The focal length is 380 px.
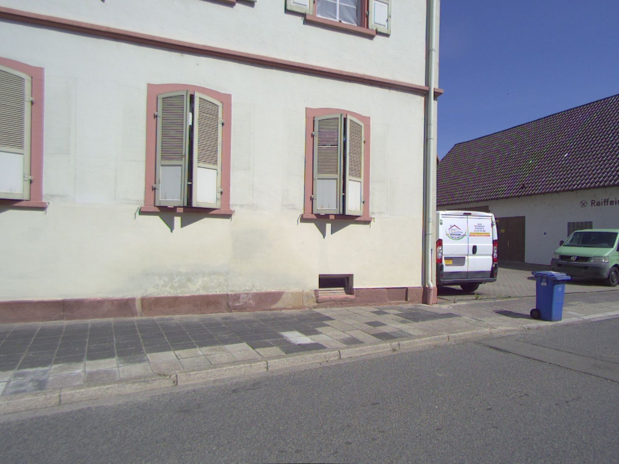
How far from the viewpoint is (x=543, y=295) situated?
24.7 feet

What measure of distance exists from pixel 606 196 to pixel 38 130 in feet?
71.4

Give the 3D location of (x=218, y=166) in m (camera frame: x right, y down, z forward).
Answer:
(-1.62, -1.13, 6.79)

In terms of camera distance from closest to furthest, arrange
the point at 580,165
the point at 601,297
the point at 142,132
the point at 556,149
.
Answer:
1. the point at 142,132
2. the point at 601,297
3. the point at 580,165
4. the point at 556,149

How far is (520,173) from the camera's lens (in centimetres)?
2288

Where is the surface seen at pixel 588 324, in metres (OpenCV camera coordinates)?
(5.15, 1.64, 7.02)

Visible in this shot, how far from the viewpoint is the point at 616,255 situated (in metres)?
13.4

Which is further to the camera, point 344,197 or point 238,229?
point 344,197

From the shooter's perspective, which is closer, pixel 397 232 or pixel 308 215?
pixel 308 215

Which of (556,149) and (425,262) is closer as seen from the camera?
(425,262)

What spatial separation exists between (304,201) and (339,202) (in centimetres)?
66

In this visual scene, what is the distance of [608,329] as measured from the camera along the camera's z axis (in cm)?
655

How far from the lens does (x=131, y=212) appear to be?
631 cm

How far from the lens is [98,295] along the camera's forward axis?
6.09 m

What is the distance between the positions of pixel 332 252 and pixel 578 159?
1820 centimetres

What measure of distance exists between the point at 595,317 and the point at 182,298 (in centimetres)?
796

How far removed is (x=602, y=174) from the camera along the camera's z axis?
17726mm

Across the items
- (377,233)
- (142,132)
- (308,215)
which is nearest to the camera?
(142,132)

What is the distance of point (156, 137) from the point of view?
20.9ft

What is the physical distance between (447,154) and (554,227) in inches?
571

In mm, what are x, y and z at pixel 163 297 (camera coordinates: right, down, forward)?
(-2473, 1068, 6423)

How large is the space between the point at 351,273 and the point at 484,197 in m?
19.6

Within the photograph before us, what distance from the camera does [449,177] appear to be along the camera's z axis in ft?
96.4
